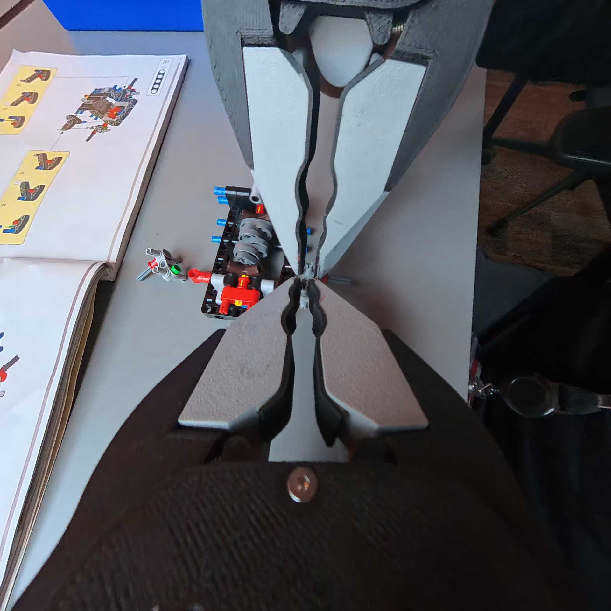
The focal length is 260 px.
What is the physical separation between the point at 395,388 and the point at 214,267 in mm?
145

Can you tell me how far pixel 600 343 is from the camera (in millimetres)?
172

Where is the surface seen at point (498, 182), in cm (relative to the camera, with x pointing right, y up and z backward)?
(79.6, 50.7, -105.6)

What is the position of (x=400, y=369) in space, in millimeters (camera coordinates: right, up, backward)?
(29, -20, -79)

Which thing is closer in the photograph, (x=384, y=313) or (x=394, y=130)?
(x=394, y=130)

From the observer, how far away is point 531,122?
1.139 metres

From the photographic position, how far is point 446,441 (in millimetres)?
61

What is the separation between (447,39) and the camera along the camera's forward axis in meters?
0.079

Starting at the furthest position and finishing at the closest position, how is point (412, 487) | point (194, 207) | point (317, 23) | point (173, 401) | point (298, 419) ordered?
point (194, 207) → point (298, 419) → point (317, 23) → point (173, 401) → point (412, 487)

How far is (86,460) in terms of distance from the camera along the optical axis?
0.151 meters

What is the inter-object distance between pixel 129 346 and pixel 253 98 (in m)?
0.165

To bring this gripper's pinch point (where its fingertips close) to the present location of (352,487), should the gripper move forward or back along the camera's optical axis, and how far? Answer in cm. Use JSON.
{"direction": "back", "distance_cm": 10.3}

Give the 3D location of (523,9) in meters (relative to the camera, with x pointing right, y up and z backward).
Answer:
(0.133, 0.181, -0.157)

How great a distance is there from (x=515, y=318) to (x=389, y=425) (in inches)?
10.71

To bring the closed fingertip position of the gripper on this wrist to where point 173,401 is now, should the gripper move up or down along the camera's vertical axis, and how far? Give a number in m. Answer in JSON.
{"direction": "down", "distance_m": 0.041}

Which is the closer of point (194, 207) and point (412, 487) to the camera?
point (412, 487)

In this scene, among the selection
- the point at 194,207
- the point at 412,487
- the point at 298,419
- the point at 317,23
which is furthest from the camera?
the point at 194,207

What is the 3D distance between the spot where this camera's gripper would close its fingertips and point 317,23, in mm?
106

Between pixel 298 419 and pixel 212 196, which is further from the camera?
pixel 212 196

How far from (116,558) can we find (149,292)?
0.579 feet

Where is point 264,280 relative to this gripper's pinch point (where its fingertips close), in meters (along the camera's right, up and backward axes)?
(-0.025, 0.001, -0.009)

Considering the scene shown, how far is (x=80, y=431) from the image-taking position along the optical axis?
15.6 cm

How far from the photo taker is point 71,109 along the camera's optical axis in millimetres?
256

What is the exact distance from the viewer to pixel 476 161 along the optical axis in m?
0.219

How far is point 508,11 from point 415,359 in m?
0.232

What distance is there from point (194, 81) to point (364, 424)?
362 millimetres

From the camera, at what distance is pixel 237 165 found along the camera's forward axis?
22.8 cm
